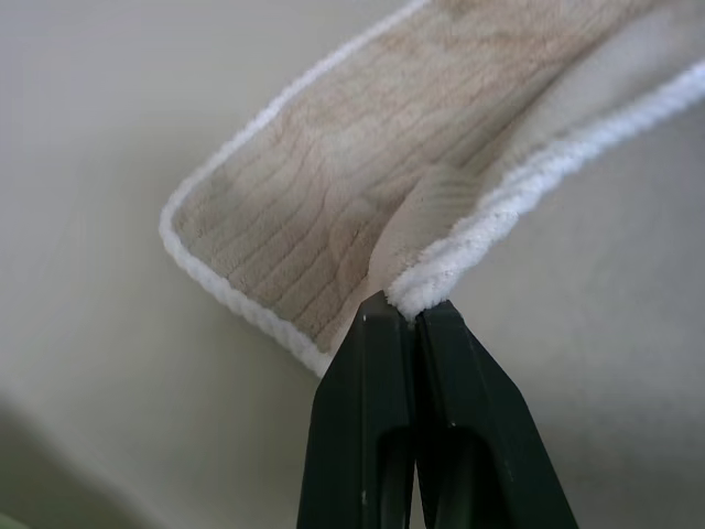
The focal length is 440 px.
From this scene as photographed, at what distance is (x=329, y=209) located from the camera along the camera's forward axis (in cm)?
13.7

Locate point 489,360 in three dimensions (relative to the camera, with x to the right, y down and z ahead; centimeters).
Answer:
(2.2, 1.5, 6.8)

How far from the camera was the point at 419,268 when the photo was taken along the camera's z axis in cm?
8.2

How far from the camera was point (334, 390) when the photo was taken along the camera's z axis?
0.065m

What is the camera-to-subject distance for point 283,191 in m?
0.144

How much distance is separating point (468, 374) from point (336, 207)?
82 mm

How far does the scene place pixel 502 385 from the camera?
0.214 feet

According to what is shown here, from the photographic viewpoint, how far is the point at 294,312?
12.1 centimetres

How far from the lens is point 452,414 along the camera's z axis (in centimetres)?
6.0

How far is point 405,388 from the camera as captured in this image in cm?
6.3

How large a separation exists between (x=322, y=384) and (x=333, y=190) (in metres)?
0.086

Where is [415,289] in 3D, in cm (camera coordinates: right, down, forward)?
(1.2, 0.4, 8.0)

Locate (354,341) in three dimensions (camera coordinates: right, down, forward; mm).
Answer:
(0, 12, 72)

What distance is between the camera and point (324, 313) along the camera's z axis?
11.9 cm

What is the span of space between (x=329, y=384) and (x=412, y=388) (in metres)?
0.012
